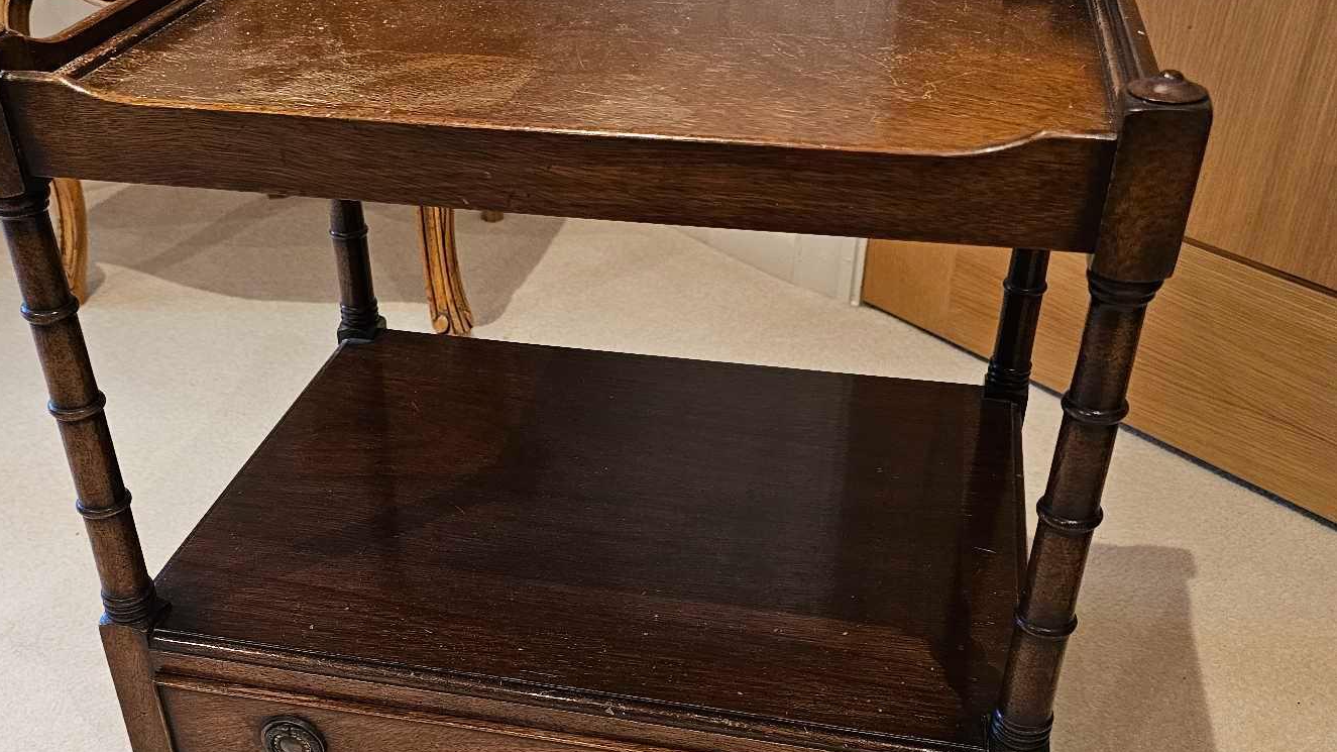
depth to the lower shelf at pixel (613, 601): 1.1 m
the rectangular tray top at pixel (606, 70) distance from lens: 1.0 m
lens-to-pixel (1249, 690) distance: 1.3 m
dist pixel (1332, 573) to the lower shelf at pixel (613, 601): 0.6 m
pixel (1312, 748) distance from viewpoint: 1.3 m
line length pixel (1249, 690) to the rectangular tray top at pixel (606, 70): 0.6 m
d(pixel (1247, 118), pixel (1312, 748)): 0.5 m
pixel (1332, 573) distance from viewpoint: 1.4 m
